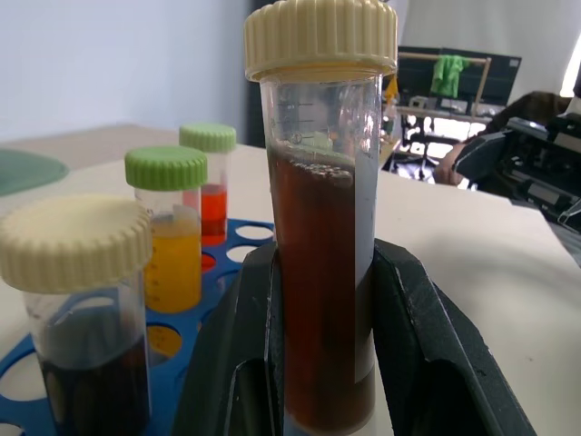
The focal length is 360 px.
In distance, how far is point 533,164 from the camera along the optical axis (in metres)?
0.250

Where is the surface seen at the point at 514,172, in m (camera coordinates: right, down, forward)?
(0.161, -0.035, 0.258)

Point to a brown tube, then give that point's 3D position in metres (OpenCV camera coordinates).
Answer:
(318,300), at (0.006, 0.018, 0.079)

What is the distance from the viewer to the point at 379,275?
8.0cm

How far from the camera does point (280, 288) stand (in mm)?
82

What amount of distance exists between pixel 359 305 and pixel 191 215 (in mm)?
96

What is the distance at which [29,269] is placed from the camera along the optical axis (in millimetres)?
78

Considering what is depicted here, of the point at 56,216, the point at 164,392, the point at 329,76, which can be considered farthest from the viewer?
the point at 164,392

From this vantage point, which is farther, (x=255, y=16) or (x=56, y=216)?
(x=56, y=216)

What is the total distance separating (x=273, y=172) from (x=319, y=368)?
0.047 metres

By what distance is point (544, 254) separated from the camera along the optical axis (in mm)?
393

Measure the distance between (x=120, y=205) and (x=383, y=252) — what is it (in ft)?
0.238

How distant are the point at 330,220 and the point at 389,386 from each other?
0.116 ft

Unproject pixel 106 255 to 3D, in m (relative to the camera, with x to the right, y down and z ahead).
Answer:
(-0.043, 0.008, 0.083)

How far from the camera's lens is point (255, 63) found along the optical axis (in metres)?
0.072

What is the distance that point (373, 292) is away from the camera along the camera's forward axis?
8.4cm

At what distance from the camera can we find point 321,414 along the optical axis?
87 mm

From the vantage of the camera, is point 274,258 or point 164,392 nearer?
point 274,258
